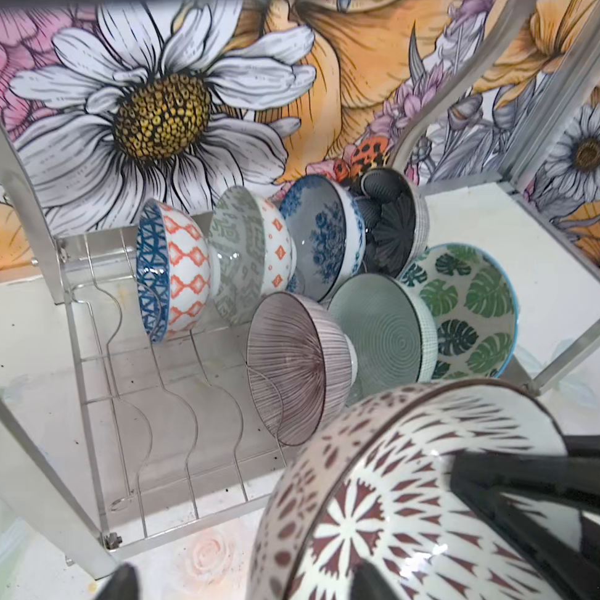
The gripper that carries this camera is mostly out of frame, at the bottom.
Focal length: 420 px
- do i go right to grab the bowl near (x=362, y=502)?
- yep
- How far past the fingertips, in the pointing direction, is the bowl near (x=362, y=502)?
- 4.9 centimeters
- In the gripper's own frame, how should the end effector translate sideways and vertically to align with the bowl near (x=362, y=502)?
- 4.3 centimeters to the right and 2.3 centimeters down
